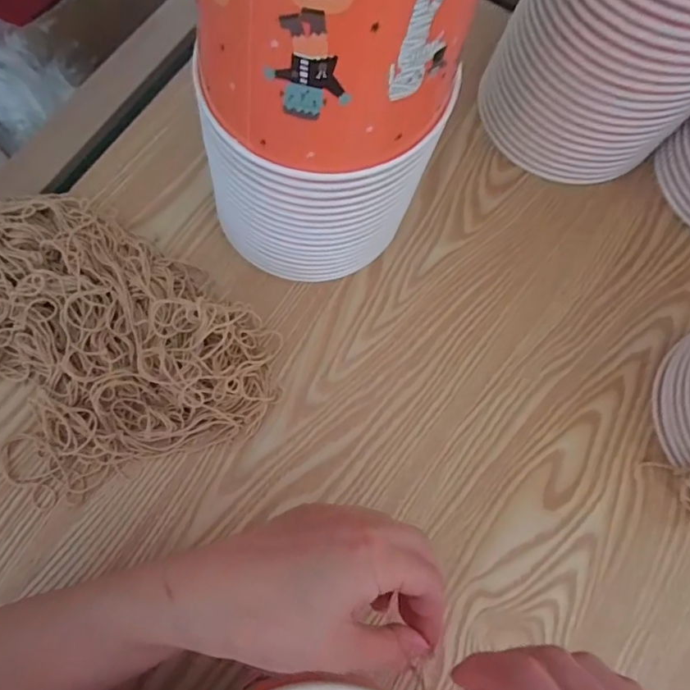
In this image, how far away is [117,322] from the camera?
35.4 centimetres

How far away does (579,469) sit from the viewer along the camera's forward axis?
0.40 meters

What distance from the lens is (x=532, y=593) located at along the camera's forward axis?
0.37m

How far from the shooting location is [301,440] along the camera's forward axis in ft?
1.23

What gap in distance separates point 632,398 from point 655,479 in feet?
0.21

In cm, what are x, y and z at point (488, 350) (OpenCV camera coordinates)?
(11.2, 0.8, 42.0)

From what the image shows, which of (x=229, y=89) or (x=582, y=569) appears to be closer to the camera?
(x=229, y=89)

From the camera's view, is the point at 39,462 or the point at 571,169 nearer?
the point at 39,462

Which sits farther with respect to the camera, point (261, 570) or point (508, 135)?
point (508, 135)

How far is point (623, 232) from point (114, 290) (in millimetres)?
434

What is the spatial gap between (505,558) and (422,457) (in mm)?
95

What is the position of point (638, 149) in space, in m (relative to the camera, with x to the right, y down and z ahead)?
(0.234, -0.155, 0.464)

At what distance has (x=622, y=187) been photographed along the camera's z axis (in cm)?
49.3

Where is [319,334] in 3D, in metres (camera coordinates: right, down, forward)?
(-0.025, -0.006, 0.405)

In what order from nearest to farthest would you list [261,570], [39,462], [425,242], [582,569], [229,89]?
[261,570], [229,89], [39,462], [582,569], [425,242]

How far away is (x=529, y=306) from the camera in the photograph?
0.44 m

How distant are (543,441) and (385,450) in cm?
12.4

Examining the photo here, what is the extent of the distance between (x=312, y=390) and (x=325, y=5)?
248 mm

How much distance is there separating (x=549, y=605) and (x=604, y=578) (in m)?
0.05

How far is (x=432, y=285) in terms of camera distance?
0.43m

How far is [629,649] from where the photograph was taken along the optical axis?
362 millimetres

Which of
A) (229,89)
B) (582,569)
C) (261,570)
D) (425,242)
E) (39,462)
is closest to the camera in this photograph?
(261,570)

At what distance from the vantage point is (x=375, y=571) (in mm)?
194
